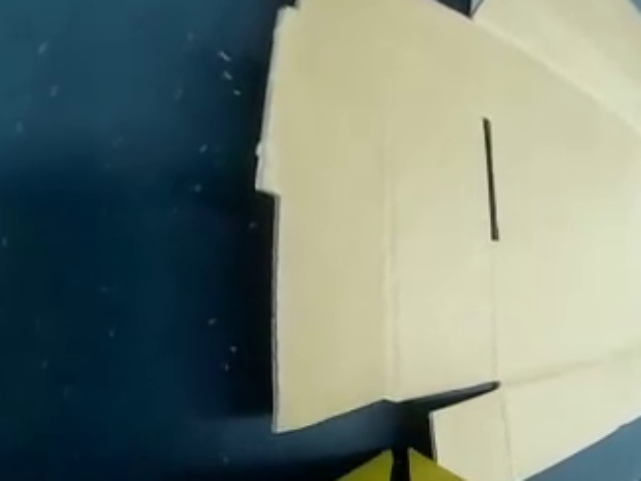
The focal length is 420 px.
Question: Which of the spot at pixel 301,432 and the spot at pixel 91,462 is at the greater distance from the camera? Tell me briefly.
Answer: Looks like the spot at pixel 301,432.

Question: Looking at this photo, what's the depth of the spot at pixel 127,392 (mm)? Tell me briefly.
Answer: Estimated at 78 mm.

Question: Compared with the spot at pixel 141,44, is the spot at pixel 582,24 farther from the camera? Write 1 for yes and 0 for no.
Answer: 1

